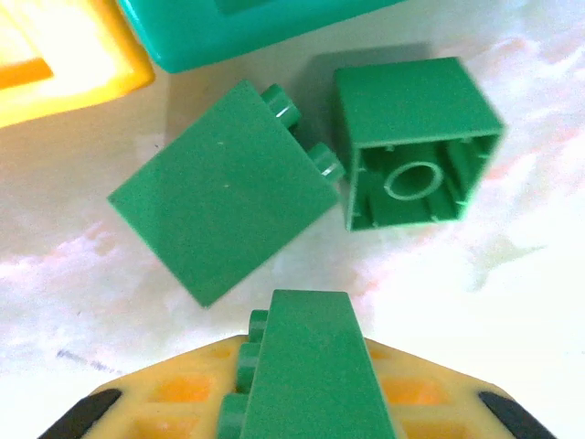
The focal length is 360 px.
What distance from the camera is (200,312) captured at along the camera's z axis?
11.1cm

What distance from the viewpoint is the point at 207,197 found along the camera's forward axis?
75mm

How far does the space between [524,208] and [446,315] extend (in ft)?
0.131

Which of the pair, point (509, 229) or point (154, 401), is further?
point (509, 229)

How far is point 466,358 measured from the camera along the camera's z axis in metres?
0.114

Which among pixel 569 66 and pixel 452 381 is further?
pixel 569 66

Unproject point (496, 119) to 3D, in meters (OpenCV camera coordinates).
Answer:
(0.043, -0.021, 0.075)

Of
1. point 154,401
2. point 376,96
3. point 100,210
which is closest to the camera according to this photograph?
point 154,401

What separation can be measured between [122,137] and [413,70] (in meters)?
0.082

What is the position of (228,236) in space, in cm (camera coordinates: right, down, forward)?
(-1.3, 0.4, 7.6)

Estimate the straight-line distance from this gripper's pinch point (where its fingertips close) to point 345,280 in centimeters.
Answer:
2.4

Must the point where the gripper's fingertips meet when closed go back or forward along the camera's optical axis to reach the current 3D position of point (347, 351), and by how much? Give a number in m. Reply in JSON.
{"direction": "back", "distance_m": 0.029}

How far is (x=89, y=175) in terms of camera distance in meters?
0.105

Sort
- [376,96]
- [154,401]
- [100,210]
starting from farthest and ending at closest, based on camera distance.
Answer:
1. [100,210]
2. [376,96]
3. [154,401]

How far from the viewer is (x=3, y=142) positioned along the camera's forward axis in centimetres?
10.3

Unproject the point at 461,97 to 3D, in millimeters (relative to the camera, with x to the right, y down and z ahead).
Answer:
(38, -28, 81)

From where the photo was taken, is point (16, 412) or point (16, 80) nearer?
point (16, 80)

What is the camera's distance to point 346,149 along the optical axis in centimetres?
8.3

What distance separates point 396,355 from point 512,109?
7.8 centimetres

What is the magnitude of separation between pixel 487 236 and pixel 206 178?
0.085m

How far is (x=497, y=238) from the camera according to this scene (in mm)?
108

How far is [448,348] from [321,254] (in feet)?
0.168

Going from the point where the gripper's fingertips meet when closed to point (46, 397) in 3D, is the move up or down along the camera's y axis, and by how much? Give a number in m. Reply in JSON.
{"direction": "down", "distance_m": 0.028}

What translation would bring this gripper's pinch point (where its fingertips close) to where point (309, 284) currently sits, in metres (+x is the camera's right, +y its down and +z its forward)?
(0.004, -0.010, 0.015)

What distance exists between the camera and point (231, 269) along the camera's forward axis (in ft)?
0.252

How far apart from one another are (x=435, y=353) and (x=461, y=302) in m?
0.018

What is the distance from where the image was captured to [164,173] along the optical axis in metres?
0.074
